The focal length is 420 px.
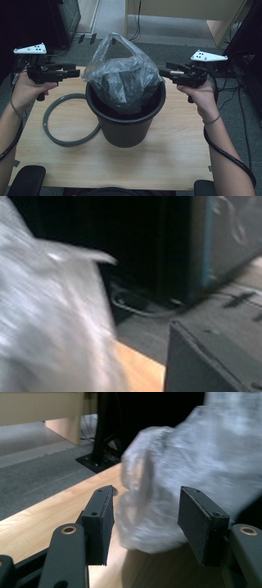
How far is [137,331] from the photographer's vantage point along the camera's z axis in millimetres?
1724

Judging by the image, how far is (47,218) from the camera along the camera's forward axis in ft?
5.246

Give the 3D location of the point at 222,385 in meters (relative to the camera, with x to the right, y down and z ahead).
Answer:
(0.016, 0.017, 0.082)

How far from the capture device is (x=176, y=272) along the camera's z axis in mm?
1667

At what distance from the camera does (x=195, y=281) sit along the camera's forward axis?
172.9 centimetres

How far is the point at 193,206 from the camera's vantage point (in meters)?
1.529

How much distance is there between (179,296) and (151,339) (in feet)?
0.669

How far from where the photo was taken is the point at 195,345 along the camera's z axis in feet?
0.310

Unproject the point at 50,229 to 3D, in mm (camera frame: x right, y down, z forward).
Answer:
(-314, -252, 1630)

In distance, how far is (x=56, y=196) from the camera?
1.596 meters

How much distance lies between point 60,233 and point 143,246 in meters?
0.331

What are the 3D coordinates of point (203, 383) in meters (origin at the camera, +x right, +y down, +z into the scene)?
(0.014, 0.018, 0.089)

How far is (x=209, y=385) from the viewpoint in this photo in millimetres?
87

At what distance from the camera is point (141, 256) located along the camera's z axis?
5.470 feet
